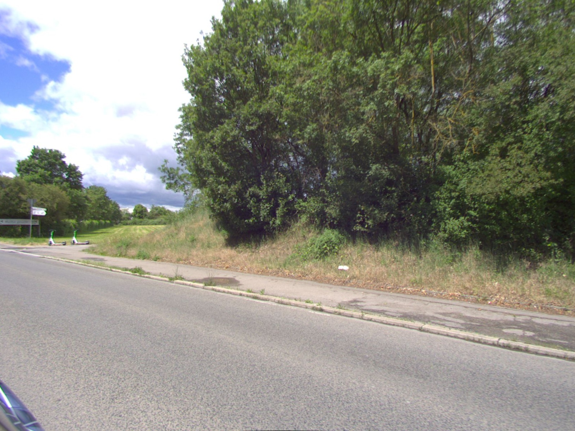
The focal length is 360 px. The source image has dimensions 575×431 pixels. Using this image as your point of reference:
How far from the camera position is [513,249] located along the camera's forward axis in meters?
8.13

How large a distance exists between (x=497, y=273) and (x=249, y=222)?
313 inches

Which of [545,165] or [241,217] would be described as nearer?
[545,165]

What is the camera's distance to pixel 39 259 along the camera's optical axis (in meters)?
17.1

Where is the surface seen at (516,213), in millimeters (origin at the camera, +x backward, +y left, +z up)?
(-7821, -4974, 50)

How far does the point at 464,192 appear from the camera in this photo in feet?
28.2

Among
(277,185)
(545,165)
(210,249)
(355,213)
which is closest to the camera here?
(545,165)

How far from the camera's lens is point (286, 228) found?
1338cm

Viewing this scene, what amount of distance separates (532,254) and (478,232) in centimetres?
119

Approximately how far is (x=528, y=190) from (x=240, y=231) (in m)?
9.60

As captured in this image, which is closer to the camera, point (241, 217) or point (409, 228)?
point (409, 228)

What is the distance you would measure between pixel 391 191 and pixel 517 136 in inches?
161

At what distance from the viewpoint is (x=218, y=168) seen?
12768mm

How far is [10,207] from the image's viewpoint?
145ft

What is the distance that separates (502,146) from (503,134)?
0.85ft

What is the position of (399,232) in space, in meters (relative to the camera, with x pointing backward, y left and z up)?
(-10.37, -3.22, -0.48)

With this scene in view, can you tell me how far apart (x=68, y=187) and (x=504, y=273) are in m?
70.9

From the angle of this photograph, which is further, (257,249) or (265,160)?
(265,160)

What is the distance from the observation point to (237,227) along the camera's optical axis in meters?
13.5

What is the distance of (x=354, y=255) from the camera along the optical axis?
10283 mm

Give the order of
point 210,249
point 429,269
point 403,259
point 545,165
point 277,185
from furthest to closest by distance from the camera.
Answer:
point 210,249, point 277,185, point 403,259, point 429,269, point 545,165

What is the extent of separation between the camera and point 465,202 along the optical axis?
28.7 ft

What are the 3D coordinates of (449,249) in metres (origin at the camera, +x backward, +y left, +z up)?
(-8.89, -3.99, -0.83)
